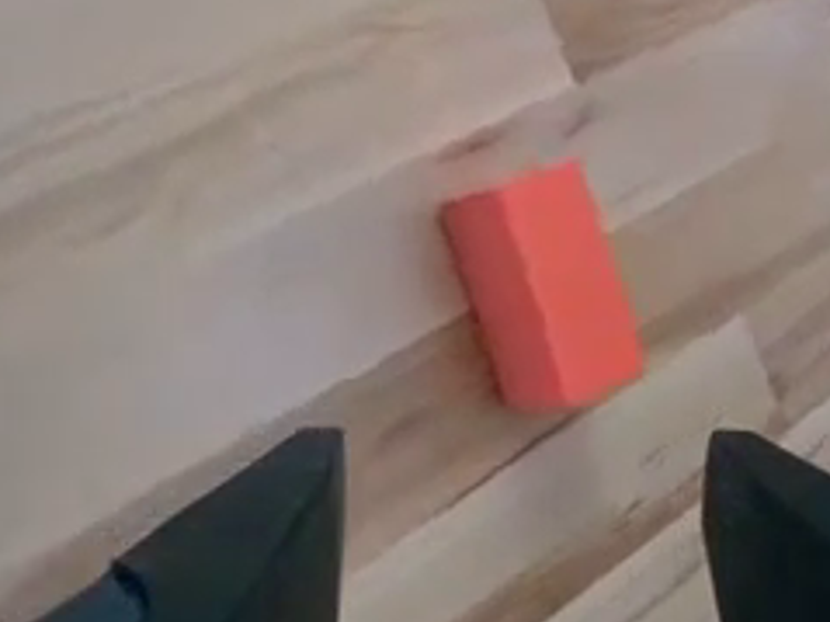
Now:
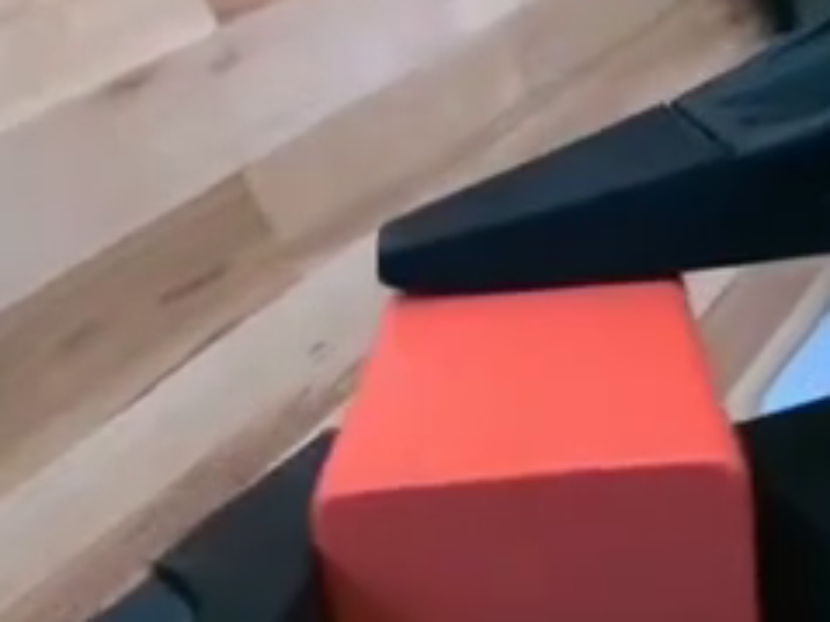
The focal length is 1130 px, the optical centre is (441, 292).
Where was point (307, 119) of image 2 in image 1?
[663, 191]
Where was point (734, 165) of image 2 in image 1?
moved
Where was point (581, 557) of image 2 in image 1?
moved
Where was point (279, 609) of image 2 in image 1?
on the gripper
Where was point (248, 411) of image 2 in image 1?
[573, 522]
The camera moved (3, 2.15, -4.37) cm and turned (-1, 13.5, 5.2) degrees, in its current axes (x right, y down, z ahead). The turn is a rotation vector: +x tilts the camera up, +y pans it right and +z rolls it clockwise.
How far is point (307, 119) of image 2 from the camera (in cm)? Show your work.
In image 1: (663, 191)
Lens distortion: small
Without the rotation = (663, 191) rotated by (1, -13.5, -5.2) degrees = (384, 165)
Shift in x = 384 − 307 = 77 px
Pixels from centre = 384 − 441 = -57 px
Depth = (focal length × move right − pixels from centre × move ahead) / shift = (1130 × 3 − (-57) × (-4.37)) / 77 = (3390 − 249.09) / 77 = 3140.91 / 77 = 40.8 cm
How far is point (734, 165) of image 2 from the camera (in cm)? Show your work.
In image 1: it moved, so can't triangulate
Estimated depth ≈ 10.4 cm
